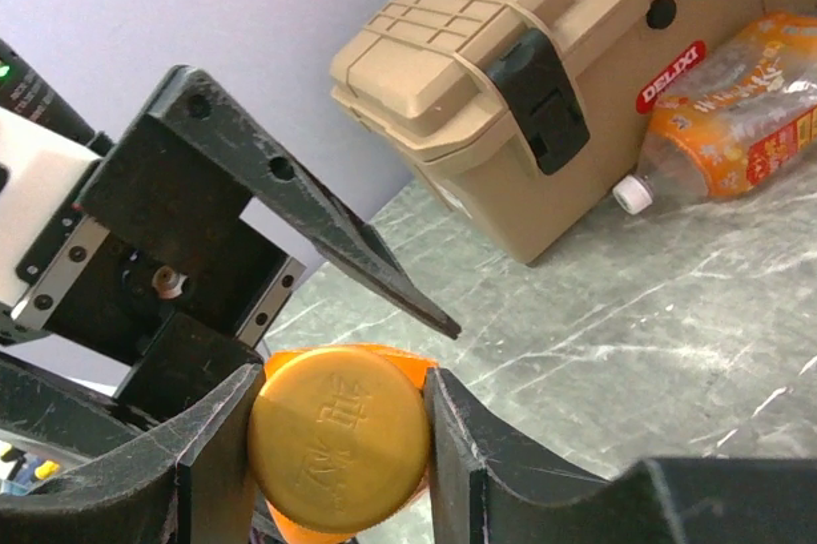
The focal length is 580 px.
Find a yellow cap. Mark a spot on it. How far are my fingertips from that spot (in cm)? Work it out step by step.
Where the fingertips would meet: at (348, 380), depth ≈ 14.9 cm
Yellow cap: at (338, 432), depth ≈ 12.0 cm
Forward = object depth - fingertip depth = 12.0 - 14.9 = -2.9 cm
Right of the fingertips ≈ -0.1 cm
Down from the fingertips ≈ 0.7 cm
Distance = √(forward² + right² + down²) = √((-2.9)² + (-0.1)² + 0.7²) = 3.0 cm
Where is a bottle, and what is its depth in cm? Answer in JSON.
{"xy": [781, 80], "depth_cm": 44.1}
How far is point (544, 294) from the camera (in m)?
0.536
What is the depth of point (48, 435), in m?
0.187
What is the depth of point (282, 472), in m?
0.118
